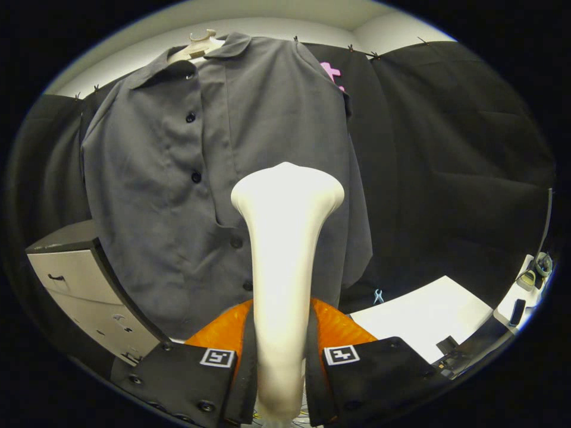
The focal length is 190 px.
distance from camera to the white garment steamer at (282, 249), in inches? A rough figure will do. 5
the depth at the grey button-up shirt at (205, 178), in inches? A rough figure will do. 9
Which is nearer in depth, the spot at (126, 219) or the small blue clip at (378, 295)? spot at (126, 219)
